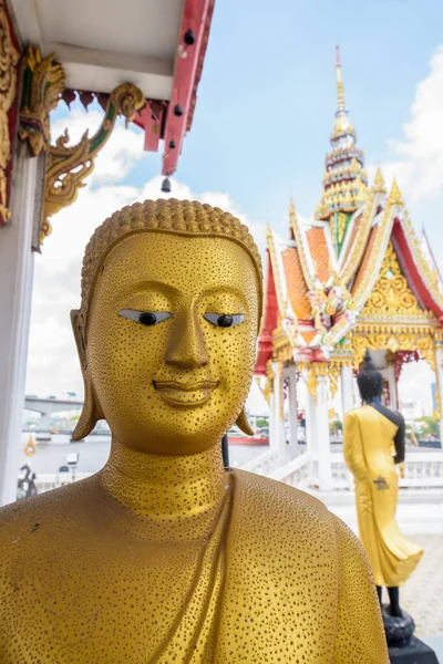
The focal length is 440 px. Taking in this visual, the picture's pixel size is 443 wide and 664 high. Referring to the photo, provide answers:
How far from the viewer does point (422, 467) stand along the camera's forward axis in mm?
6652

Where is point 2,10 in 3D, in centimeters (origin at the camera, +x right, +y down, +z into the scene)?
(-85, -125, 170)

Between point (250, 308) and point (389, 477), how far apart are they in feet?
8.54

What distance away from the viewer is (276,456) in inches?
306

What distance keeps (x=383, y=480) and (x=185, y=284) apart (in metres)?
2.71

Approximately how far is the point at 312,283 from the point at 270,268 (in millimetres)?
1120

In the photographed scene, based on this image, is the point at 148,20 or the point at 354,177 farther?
the point at 354,177

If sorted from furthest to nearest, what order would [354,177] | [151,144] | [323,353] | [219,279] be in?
[354,177] > [323,353] > [151,144] > [219,279]

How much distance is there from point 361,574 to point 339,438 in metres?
15.7

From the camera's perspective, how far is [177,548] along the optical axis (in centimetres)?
71

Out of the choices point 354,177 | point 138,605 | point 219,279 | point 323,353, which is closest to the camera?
point 138,605

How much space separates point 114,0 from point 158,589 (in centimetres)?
227

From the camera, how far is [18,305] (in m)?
1.84

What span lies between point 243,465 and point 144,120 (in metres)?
6.68

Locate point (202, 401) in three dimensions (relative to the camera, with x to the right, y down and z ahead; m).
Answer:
(-0.03, 0.11, 0.71)

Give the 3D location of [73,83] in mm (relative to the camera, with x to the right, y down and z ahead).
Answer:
(-794, -1335, 2363)

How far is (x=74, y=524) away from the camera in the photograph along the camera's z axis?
747mm

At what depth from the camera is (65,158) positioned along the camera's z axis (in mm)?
2295

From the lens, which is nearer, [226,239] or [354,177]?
[226,239]

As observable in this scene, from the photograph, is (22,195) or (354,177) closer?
(22,195)

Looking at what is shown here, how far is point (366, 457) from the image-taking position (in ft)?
9.74

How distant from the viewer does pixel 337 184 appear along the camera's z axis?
877 centimetres

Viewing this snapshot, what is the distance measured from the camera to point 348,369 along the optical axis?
649 cm
